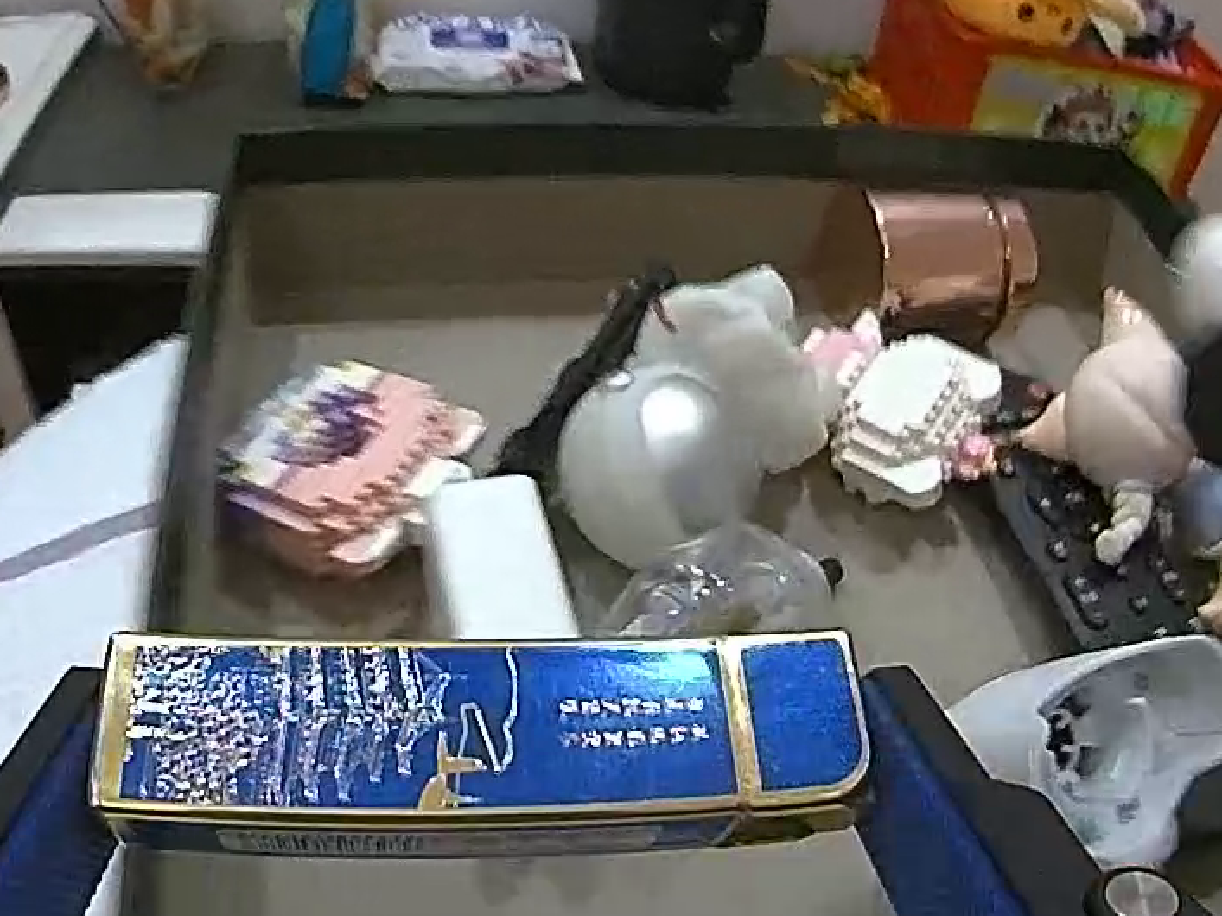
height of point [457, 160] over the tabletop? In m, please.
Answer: roughly 0.047 m
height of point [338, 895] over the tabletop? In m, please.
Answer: roughly 0.000 m
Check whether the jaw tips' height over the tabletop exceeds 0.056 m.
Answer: yes
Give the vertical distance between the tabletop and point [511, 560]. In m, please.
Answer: roughly 0.042 m
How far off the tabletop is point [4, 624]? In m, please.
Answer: roughly 0.000 m
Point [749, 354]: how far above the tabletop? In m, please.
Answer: roughly 0.050 m
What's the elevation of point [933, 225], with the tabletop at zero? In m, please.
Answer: roughly 0.049 m
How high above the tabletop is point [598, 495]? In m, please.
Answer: roughly 0.035 m
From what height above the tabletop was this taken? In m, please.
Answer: roughly 0.206 m
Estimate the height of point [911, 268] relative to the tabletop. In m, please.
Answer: roughly 0.041 m
